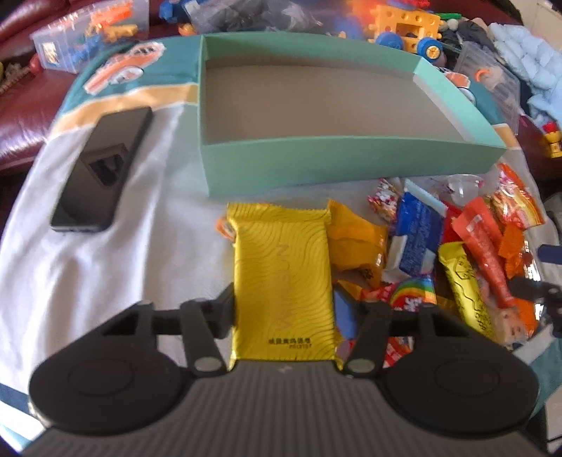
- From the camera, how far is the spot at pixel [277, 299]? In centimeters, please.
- I'd say 13.4 cm.
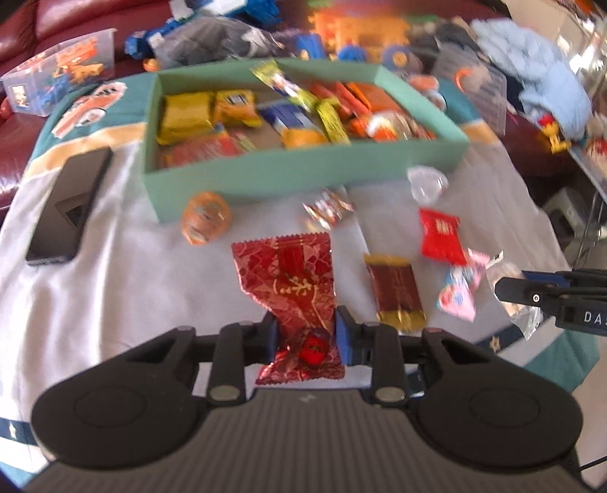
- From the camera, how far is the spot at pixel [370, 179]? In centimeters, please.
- I'd say 30.2 cm.
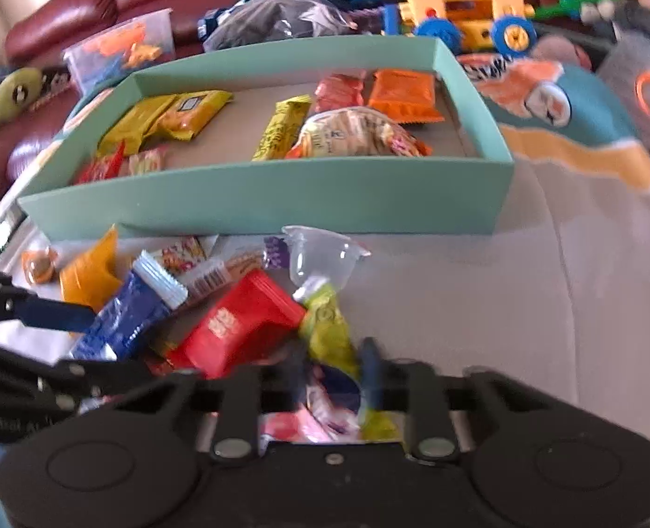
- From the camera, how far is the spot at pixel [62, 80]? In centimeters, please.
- I'd say 97.1 cm.
